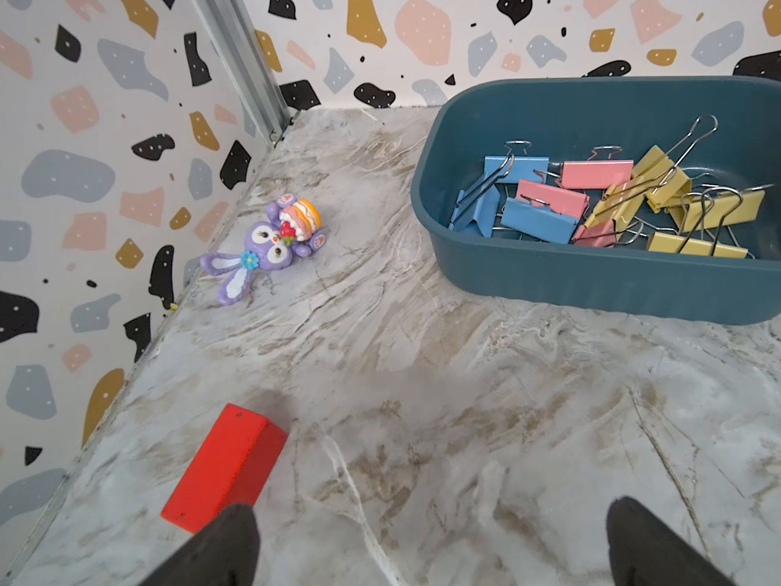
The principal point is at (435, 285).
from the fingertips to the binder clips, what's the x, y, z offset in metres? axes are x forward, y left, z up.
[0.200, -0.130, 0.121]
